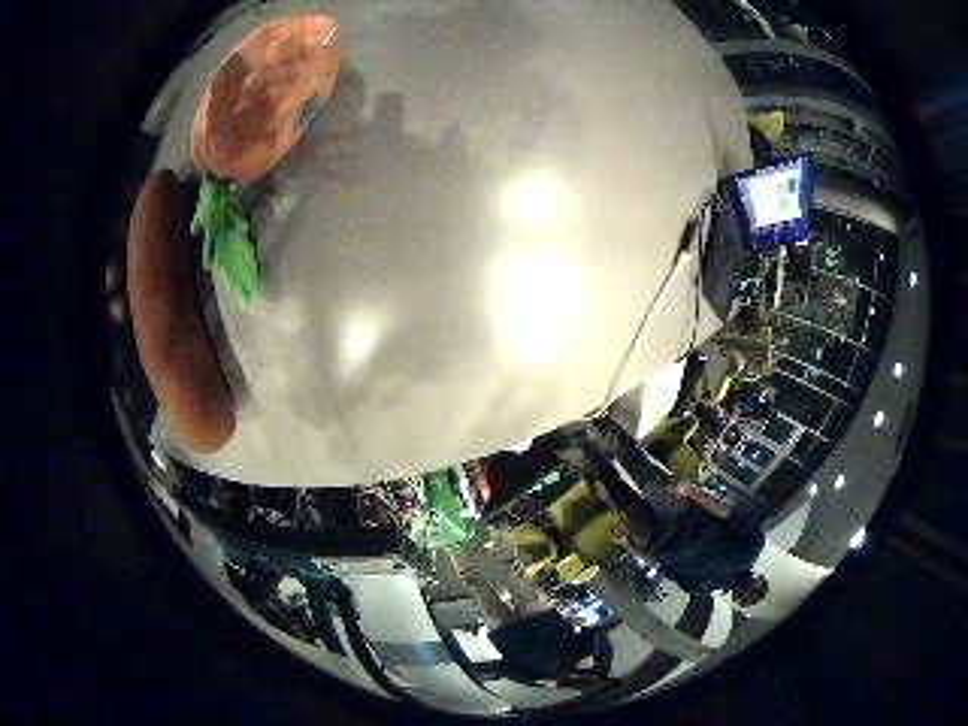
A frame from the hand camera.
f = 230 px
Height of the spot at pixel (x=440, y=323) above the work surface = 0.0 centimeters.
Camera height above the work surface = 17.0 centimeters.
